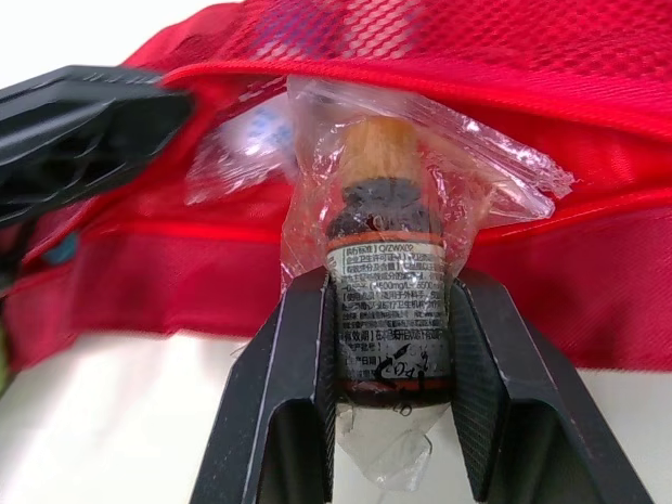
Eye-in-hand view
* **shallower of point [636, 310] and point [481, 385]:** point [481, 385]
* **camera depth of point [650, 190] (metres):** 0.09
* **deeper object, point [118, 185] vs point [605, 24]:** point [118, 185]
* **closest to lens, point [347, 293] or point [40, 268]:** point [347, 293]
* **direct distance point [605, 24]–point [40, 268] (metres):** 0.22
